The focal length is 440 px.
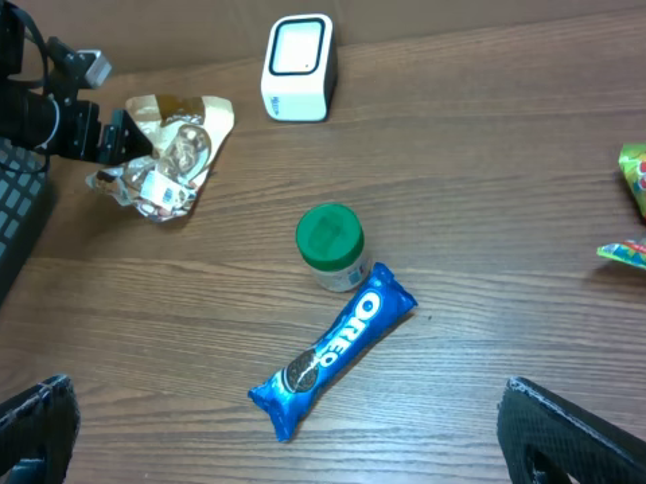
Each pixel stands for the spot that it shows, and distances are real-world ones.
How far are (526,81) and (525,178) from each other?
14.9cm

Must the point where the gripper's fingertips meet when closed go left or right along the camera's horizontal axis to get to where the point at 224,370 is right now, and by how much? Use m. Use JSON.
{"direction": "left", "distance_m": 0.101}

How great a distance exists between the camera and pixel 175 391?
474mm

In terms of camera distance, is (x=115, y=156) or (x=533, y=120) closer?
(x=115, y=156)

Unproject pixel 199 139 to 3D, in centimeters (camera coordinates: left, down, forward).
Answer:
(17.8, -14.9, 61.7)

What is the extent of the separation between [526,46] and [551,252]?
304 millimetres

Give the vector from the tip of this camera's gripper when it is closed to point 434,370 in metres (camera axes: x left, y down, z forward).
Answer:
(-0.115, 0.090, 0.337)

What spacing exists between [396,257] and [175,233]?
0.963ft

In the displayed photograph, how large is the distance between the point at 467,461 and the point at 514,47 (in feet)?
1.688

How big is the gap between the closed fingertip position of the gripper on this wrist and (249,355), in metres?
0.398

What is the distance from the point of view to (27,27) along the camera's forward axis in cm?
40.9

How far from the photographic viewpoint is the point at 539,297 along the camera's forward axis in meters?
0.444

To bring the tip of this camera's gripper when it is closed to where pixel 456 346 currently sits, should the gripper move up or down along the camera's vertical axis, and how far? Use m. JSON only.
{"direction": "down", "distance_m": 0.068}

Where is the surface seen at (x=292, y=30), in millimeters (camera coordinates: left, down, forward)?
(42, -288, 588)

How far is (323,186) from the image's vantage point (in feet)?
1.841

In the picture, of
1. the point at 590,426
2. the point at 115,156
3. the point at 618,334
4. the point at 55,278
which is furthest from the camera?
the point at 55,278

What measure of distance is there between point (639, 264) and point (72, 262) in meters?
0.659

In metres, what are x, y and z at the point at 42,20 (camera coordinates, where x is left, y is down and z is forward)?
(0.489, -0.387, 0.713)

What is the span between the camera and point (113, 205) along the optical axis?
62.6 cm

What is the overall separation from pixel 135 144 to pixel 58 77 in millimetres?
110

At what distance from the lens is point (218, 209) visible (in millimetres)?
579

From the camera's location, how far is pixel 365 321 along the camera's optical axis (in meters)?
0.428

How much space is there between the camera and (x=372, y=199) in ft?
1.759

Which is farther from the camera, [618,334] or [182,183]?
[182,183]

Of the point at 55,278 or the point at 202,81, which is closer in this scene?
the point at 55,278

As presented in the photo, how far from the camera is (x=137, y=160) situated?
23.59 inches

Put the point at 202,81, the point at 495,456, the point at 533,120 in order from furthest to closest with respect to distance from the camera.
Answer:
the point at 202,81
the point at 533,120
the point at 495,456
